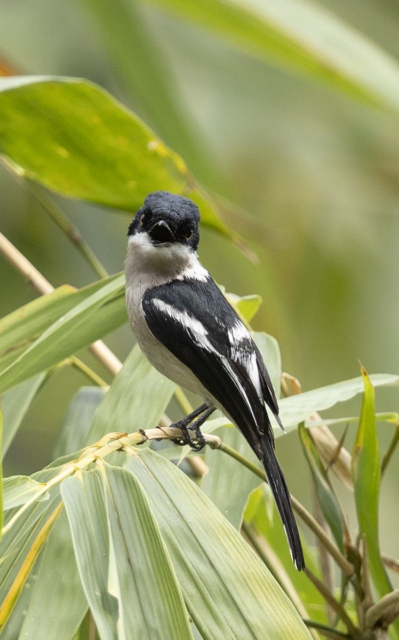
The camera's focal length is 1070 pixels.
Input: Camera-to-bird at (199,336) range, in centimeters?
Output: 35.6
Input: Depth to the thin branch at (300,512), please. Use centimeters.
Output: 32.6
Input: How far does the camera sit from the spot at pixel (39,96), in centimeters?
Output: 35.9
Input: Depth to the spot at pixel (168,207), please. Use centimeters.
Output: 36.6
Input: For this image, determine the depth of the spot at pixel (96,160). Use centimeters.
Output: 37.9
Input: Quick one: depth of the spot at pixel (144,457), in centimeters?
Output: 28.4
